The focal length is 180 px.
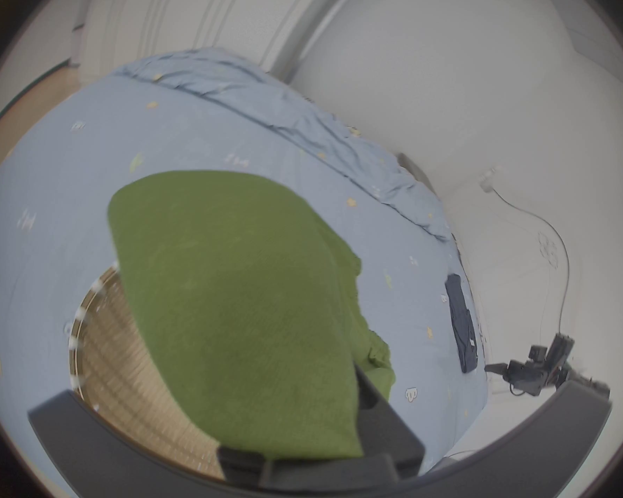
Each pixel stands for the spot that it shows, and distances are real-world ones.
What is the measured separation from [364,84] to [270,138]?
122.2 centimetres

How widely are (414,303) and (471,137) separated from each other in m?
1.86

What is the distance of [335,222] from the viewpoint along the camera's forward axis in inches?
17.24

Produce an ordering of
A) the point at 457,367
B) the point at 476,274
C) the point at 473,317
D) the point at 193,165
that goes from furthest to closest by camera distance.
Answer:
the point at 476,274, the point at 473,317, the point at 457,367, the point at 193,165

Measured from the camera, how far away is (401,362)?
352 mm

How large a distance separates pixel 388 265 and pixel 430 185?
153.4 centimetres

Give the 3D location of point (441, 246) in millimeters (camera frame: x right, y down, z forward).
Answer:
(722, -15, 870)

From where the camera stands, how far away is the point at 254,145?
0.41 meters

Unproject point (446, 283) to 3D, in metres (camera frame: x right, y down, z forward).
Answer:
(0.586, 0.155, 0.668)

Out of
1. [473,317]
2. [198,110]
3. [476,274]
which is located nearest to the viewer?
[198,110]

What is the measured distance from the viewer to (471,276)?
0.93 metres

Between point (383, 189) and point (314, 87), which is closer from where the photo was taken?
point (383, 189)

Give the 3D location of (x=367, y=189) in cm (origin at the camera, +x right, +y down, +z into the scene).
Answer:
(19.9, -21.4, 61.4)

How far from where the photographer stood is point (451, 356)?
479 millimetres

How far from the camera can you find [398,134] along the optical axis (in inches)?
53.06

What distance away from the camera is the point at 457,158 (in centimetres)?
129.6

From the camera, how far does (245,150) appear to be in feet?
1.27

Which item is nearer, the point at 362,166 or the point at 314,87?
the point at 362,166

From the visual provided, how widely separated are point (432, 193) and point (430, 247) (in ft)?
1.51

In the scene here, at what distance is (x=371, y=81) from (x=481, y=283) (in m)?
1.63

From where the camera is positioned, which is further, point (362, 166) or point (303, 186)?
point (362, 166)

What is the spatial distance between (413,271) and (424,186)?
0.71 m

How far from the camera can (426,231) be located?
31.82 inches
